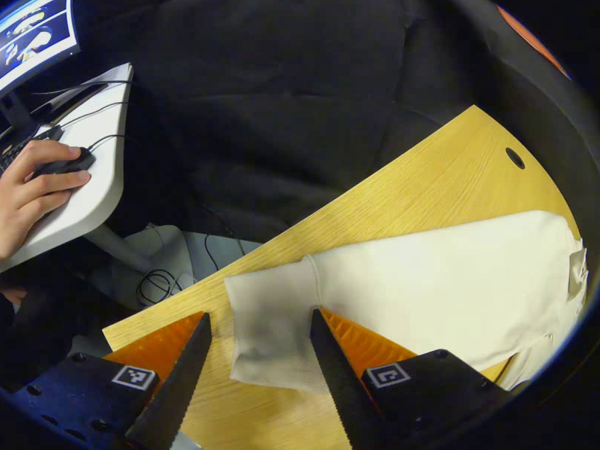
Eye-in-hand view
Compute the norm of the vector from the mouse near column 65, row 166 to the point at column 443, row 317. Measure in centimeters. Number only.
=> 42.3
Locate a white side desk and estimate the distance from the camera (centimeters).
=> column 88, row 199, 18.8 cm
So how far away from us is the point at column 428, row 214 in this picture, in centimeters? Number only.
=> 20.3
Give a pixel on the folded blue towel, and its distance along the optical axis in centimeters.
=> folded blue towel not found
distance from the point at column 336, row 86 to the point at column 261, row 184, in centimeters? Number only.
=> 52.3
